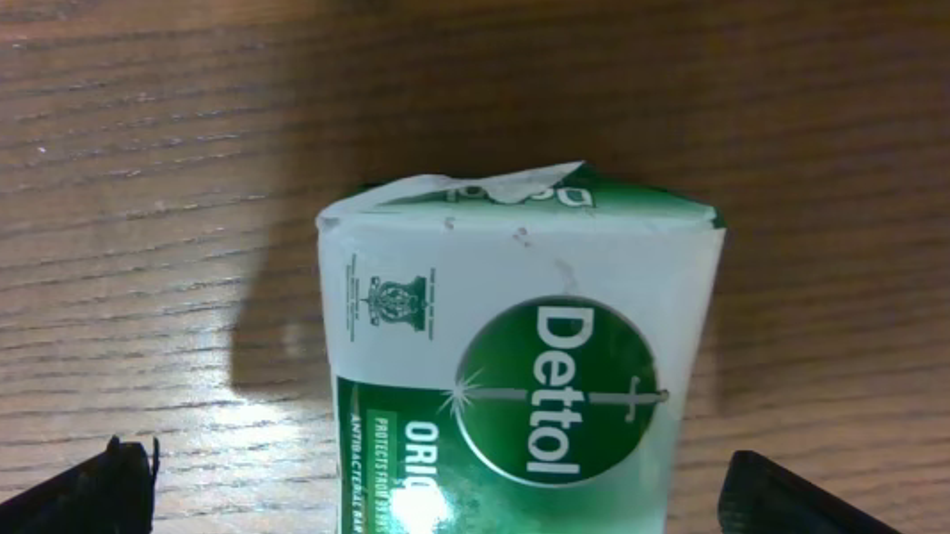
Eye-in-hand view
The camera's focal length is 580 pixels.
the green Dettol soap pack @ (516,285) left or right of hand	right
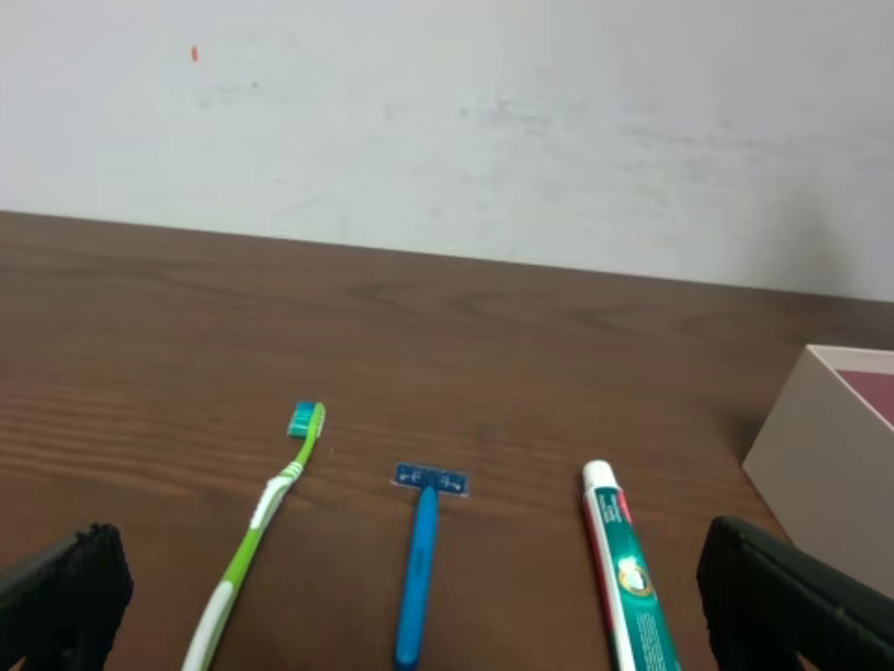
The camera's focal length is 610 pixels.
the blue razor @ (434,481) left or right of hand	right
